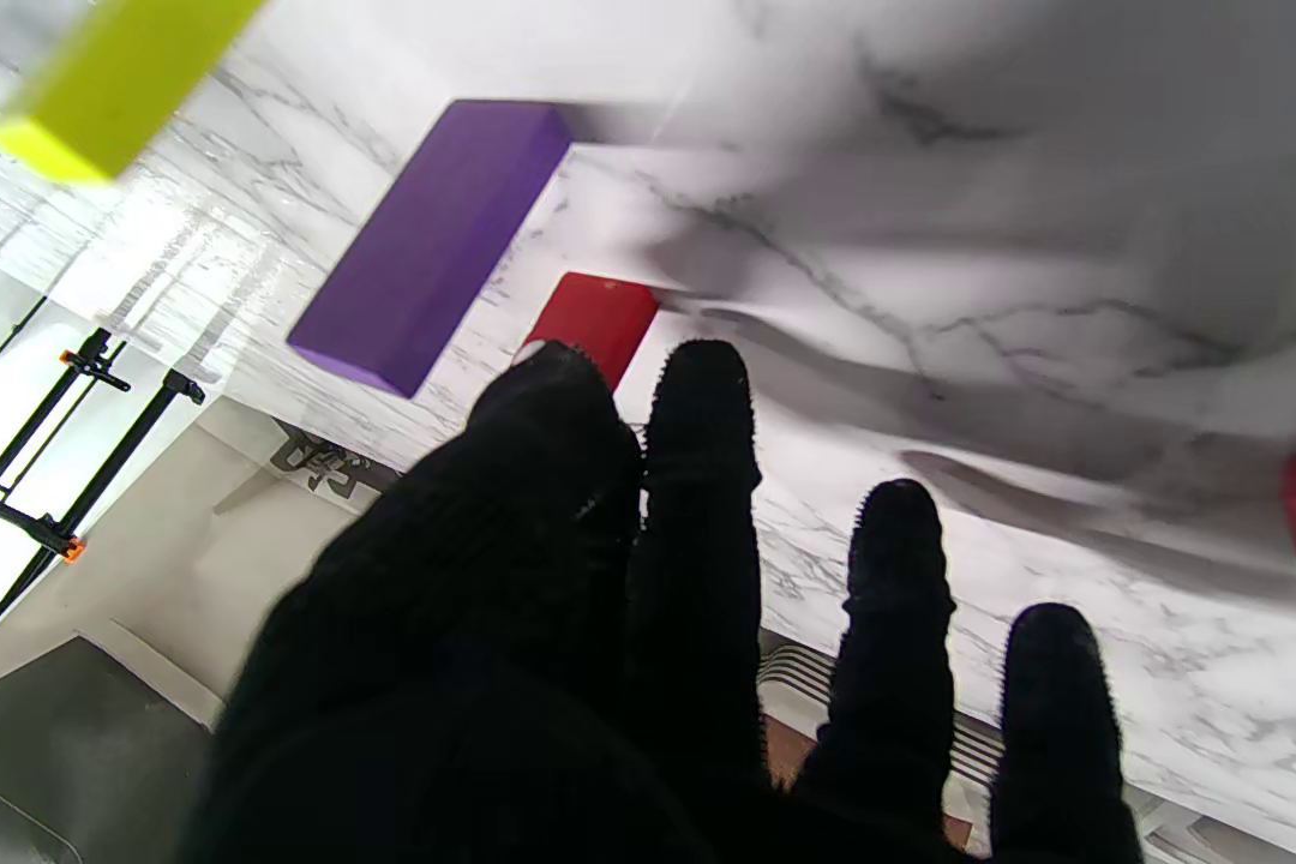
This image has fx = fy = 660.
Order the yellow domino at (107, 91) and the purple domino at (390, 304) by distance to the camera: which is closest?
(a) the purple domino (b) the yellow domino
b
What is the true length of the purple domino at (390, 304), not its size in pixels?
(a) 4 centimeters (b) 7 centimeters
a
